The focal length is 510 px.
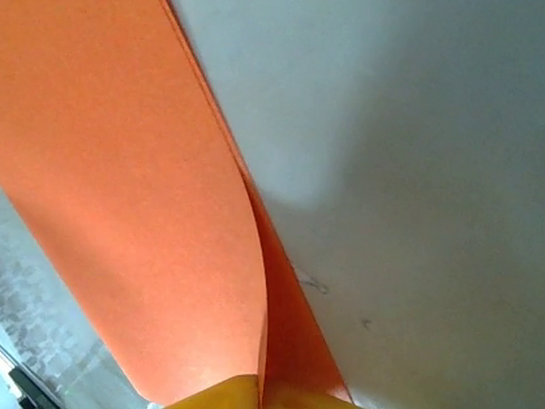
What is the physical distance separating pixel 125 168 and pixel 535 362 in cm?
6.6

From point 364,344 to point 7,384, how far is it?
74.3 centimetres

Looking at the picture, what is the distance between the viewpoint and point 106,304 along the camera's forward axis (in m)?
0.135

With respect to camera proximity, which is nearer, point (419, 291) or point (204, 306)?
point (419, 291)

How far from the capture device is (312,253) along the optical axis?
0.067 meters

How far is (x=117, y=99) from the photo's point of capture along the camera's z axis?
77mm

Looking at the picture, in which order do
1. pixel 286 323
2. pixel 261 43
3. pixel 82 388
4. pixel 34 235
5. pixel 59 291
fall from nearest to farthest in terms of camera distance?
pixel 261 43 → pixel 286 323 → pixel 34 235 → pixel 59 291 → pixel 82 388

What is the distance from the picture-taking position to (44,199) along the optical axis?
0.123 metres

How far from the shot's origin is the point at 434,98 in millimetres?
44

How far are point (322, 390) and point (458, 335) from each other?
3.1 cm

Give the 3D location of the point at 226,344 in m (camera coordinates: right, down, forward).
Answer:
(-0.009, 0.027, 0.098)

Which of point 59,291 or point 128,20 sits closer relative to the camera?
point 128,20

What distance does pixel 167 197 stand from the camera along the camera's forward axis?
0.083 metres

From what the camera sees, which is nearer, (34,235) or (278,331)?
(278,331)

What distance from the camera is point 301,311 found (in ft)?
0.245

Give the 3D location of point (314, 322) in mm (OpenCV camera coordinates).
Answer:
(6, 17, 75)

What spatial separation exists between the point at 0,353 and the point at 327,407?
58.9 cm

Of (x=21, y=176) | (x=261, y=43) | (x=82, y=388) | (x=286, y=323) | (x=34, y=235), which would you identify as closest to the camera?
(x=261, y=43)

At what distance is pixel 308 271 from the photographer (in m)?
0.070

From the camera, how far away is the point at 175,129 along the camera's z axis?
0.072m

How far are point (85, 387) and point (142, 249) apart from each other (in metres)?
0.196

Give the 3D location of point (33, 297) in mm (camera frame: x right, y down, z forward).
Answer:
(-108, 42, 227)
